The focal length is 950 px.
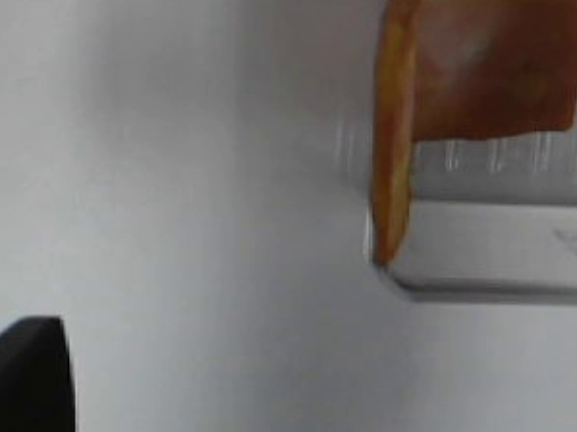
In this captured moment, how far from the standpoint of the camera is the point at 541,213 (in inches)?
9.55

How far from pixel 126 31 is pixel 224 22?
2.3 centimetres

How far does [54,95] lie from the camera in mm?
223

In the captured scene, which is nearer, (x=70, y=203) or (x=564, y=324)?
(x=70, y=203)

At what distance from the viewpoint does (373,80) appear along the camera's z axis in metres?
0.230

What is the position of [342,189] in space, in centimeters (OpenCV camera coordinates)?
(1.3, -0.6, 23.6)

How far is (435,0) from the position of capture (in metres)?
0.221

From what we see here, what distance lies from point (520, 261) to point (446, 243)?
20 mm

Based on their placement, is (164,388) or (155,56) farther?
(164,388)

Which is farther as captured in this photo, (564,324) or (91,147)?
(564,324)

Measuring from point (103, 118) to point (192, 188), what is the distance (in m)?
0.027

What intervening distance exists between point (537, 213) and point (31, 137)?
0.414 ft

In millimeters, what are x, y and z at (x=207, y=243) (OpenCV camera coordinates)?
(-20, 7, 236)

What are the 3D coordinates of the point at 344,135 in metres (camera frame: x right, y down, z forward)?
(0.014, -0.020, 0.232)

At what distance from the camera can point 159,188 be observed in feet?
0.759

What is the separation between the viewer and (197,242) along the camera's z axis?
0.774 ft

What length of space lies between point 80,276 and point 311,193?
0.059 metres

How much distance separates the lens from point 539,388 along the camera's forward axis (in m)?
0.255

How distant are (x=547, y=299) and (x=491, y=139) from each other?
0.048 metres

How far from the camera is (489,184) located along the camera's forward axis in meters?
0.239

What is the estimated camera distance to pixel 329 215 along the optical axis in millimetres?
237
